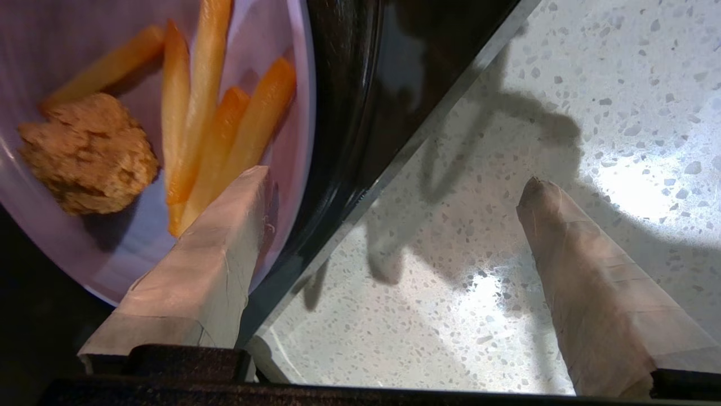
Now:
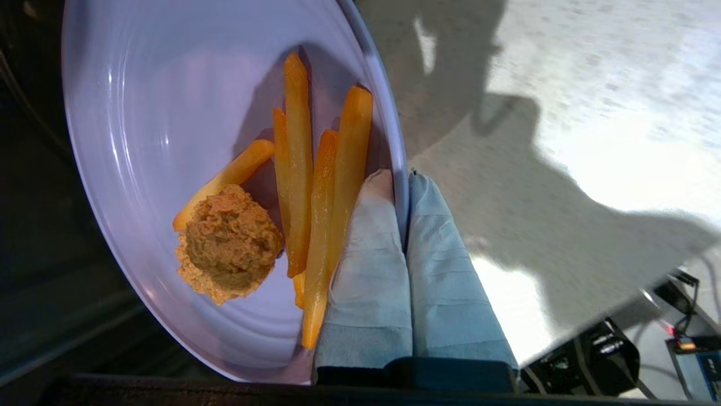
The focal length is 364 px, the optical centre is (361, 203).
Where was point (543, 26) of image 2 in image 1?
out of view
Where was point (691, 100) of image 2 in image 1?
out of view
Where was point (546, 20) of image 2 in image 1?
out of view
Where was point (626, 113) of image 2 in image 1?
out of view
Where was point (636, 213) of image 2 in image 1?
out of view
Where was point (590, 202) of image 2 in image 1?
out of view
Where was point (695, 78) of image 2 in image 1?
out of view
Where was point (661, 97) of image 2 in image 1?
out of view
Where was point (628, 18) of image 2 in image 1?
out of view
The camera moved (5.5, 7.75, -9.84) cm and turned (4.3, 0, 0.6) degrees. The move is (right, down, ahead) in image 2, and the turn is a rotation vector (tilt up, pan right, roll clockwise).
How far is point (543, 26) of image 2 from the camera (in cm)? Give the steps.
Same point in image 1: out of view, so can't triangulate
Depth ≈ 20.3 cm
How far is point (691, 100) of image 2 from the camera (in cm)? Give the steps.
Same point in image 1: out of view, so can't triangulate
Depth ≈ 18.6 cm
